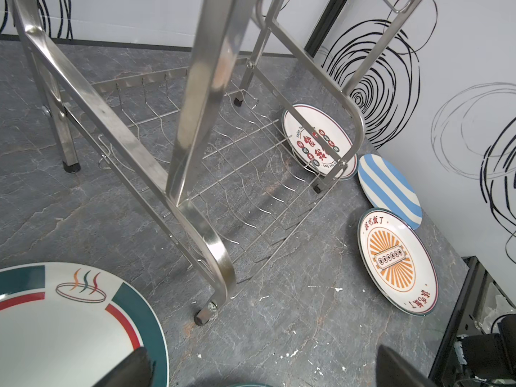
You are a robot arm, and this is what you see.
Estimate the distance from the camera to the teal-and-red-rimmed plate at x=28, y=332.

206 millimetres

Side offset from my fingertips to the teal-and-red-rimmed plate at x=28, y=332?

left: 200 millimetres

